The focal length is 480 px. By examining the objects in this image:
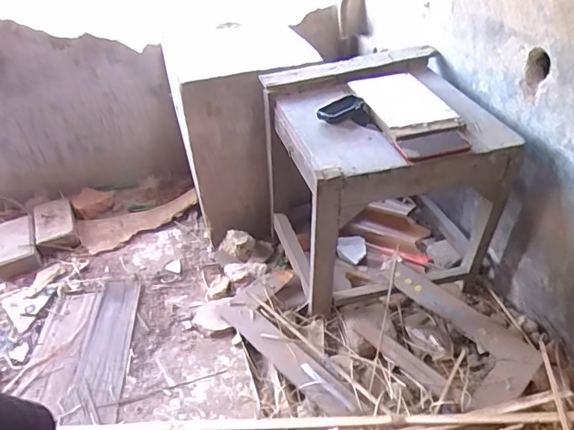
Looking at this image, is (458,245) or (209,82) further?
(458,245)

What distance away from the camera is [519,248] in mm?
1117

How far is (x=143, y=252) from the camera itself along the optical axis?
1.404 metres

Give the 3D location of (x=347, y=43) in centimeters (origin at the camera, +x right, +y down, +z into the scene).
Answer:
(19.3, -54.5, 151.8)

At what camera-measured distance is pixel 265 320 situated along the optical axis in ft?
3.636

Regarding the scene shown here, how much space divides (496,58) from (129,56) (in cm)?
107.8

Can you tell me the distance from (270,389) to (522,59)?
2.751 feet

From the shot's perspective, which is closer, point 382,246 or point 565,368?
point 565,368

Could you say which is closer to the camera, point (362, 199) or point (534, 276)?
point (362, 199)

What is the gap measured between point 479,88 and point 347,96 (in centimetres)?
30.9

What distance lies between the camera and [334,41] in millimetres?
1502

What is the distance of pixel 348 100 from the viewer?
3.400 feet

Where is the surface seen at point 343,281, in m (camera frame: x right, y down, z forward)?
(0.146, 0.173, 1.242)

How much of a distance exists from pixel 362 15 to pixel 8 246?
51.86 inches

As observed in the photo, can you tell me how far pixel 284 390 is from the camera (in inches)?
39.22

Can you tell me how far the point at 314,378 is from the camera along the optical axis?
98.4cm

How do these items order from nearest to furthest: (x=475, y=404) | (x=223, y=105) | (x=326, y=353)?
1. (x=475, y=404)
2. (x=326, y=353)
3. (x=223, y=105)

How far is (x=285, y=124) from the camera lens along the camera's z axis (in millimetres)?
1094

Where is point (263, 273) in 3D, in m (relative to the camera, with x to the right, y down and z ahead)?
(-0.060, 0.149, 1.215)

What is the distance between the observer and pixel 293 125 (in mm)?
1064

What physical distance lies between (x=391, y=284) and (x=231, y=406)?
0.459 meters

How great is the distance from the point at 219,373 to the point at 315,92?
67.6 cm

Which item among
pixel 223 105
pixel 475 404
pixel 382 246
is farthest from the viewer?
pixel 382 246
